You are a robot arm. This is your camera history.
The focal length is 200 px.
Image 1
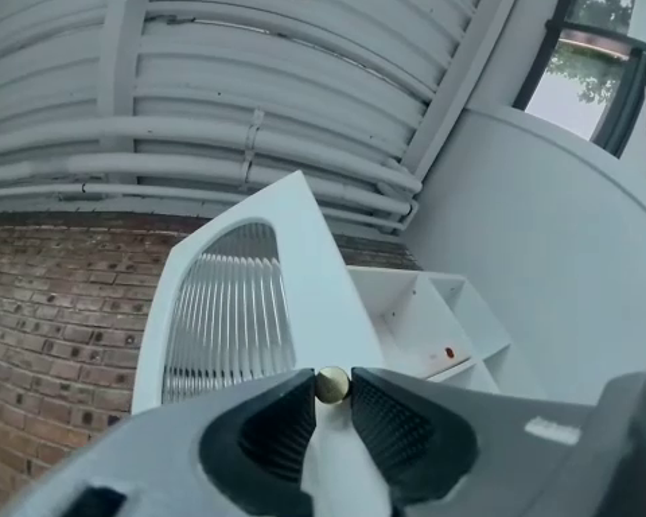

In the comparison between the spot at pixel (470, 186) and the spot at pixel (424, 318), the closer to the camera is the spot at pixel (424, 318).
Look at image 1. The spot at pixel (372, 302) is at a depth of 65.6 centimeters.
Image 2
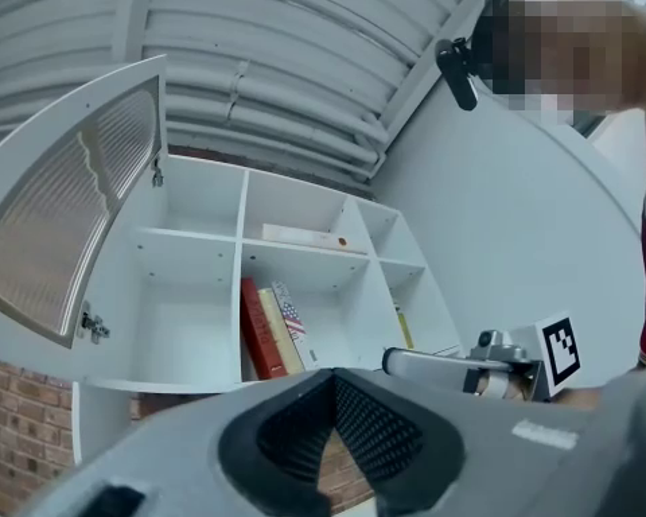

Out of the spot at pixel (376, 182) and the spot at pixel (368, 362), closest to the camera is the spot at pixel (368, 362).
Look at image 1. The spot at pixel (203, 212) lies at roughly 97.0 centimeters from the camera.
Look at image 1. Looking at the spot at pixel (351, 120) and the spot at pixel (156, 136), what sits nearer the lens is the spot at pixel (156, 136).
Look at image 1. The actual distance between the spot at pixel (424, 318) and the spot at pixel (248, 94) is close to 135.7 centimeters.
